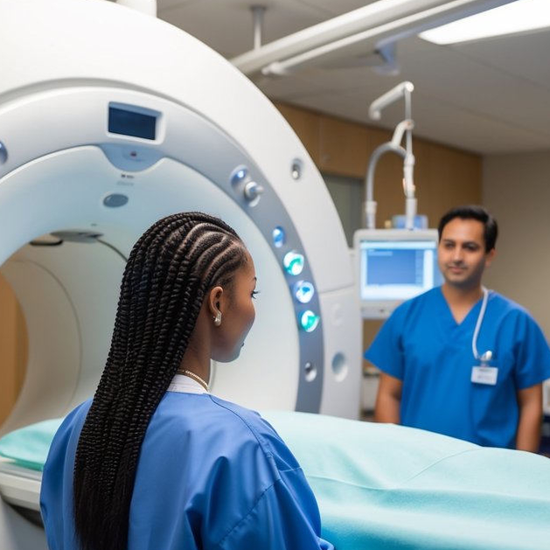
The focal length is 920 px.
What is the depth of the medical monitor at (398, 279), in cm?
275.8
